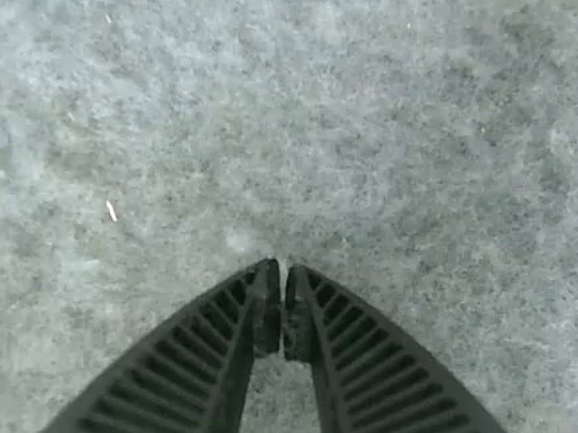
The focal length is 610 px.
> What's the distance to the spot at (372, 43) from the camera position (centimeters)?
Approximately 14.0 cm.
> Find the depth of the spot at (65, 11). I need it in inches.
The camera is 5.2 in from the spot at (65, 11).
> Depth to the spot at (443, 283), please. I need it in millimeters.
I'd say 143 mm.
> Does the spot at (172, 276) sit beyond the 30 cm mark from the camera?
No.
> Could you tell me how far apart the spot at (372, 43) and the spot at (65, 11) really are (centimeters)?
~6.8 cm
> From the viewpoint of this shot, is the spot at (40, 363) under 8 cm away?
No.
